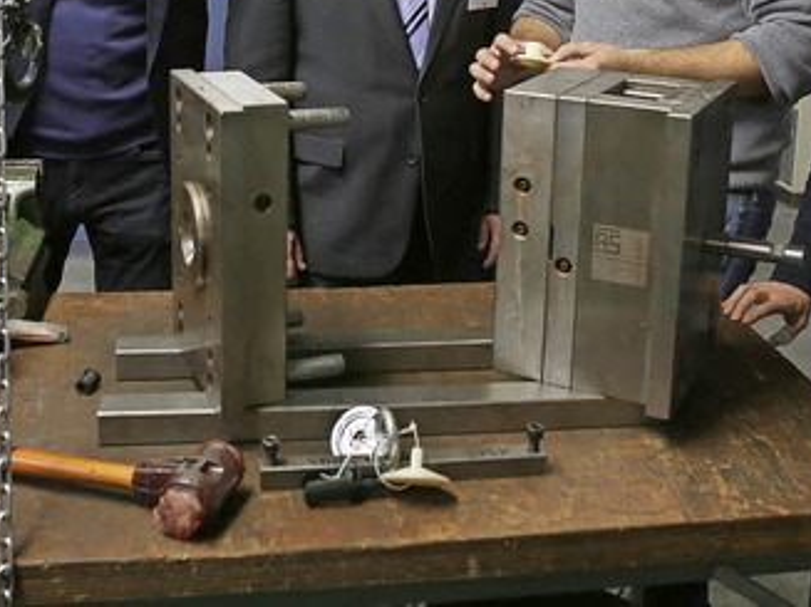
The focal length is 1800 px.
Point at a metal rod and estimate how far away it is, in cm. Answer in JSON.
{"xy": [757, 251], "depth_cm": 197.1}
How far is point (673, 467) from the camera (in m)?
1.849
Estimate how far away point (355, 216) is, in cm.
277.2
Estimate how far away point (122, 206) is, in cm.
291.3
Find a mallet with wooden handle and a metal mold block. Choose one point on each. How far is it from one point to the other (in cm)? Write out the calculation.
Mallet with wooden handle: pixel (142, 479), depth ~ 174.7 cm
Metal mold block: pixel (611, 231), depth ~ 188.3 cm
Gap in the image plane ~ 52.9 cm
Depth gap = 188.3 - 174.7 = 13.6 cm
Total distance = sqrt(gap in the image plane**2 + depth gap**2) = sqrt(52.9**2 + 13.6**2) = 54.6 cm
